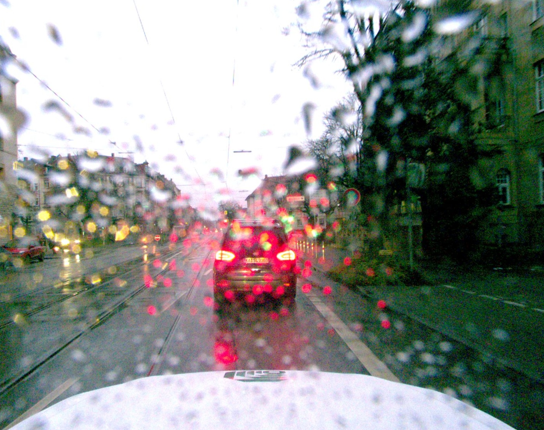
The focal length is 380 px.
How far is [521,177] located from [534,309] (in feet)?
46.3

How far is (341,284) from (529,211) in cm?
1224

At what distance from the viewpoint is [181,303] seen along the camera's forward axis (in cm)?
798

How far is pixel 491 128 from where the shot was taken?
16904mm

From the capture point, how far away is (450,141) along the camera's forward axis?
1674cm

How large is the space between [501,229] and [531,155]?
3493 mm

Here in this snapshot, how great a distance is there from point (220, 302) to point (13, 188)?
107 ft

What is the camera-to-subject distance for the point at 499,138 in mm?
18607

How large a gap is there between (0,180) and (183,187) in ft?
58.0

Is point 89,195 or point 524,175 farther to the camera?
point 89,195

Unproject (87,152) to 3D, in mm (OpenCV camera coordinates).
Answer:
(-25967, -8560, 51659)

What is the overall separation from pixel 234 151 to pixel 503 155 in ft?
71.6

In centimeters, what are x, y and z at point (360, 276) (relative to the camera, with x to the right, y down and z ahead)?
(239, 169, 1061)

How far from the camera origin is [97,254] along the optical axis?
4600 cm

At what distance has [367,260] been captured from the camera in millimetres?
11352

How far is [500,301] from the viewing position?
7559mm

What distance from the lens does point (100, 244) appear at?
4906 cm

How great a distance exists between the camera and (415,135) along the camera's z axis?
15.7 metres

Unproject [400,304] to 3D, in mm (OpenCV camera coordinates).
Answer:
(2657, 1849, 8057)

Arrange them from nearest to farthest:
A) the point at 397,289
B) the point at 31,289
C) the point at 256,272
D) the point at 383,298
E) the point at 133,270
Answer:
the point at 256,272
the point at 383,298
the point at 397,289
the point at 31,289
the point at 133,270

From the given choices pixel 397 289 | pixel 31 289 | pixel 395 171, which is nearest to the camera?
pixel 397 289

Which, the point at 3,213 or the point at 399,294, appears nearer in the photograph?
the point at 399,294

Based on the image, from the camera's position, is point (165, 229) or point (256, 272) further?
point (165, 229)
